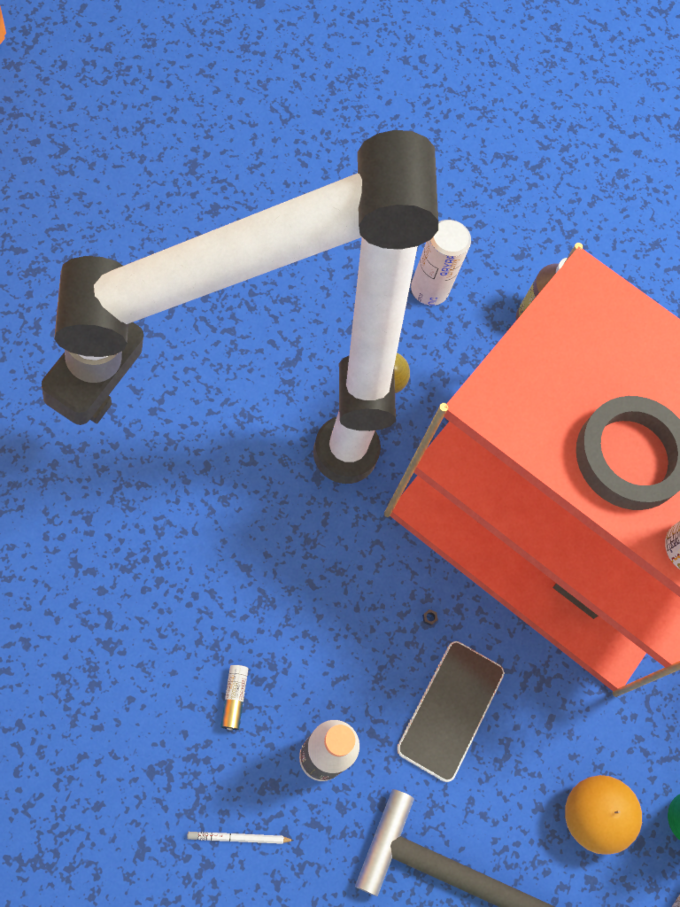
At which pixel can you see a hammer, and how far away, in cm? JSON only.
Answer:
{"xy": [428, 862], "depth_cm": 118.8}

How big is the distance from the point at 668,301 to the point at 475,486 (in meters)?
0.517

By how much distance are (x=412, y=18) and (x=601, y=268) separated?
0.719 meters

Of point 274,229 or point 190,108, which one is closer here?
point 274,229

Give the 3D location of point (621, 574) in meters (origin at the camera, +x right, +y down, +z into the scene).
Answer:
(0.304, 0.131, 1.178)

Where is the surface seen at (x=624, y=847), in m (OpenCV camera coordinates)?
(0.311, 0.430, 1.190)

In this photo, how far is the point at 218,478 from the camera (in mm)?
1344

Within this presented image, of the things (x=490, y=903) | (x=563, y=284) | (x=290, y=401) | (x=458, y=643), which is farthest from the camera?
(x=290, y=401)

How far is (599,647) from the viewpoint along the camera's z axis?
1.309 meters

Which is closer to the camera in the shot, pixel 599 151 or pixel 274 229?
pixel 274 229

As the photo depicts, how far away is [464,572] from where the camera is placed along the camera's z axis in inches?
52.55

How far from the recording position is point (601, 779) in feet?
3.976

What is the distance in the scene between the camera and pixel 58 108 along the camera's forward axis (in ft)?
4.960

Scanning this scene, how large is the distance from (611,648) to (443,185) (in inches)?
26.91

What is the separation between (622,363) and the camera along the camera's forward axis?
1.092 m

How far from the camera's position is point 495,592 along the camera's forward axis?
1318 millimetres

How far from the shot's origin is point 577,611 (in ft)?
4.337

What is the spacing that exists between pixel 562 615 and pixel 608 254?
1.762 ft
